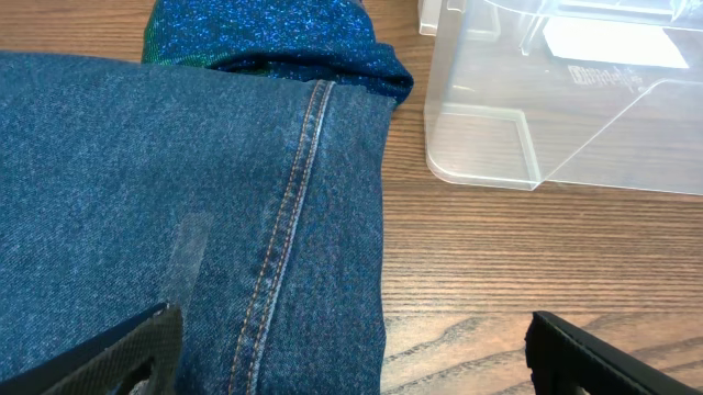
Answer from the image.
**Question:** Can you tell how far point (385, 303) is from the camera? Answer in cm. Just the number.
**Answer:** 19.3

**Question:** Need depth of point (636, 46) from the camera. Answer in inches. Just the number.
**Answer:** 5.4

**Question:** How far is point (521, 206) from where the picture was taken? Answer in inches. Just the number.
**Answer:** 9.1

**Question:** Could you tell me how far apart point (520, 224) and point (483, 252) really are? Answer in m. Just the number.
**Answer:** 0.034

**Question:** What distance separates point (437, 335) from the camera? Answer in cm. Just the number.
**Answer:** 18.5

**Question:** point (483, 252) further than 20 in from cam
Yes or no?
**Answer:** No.

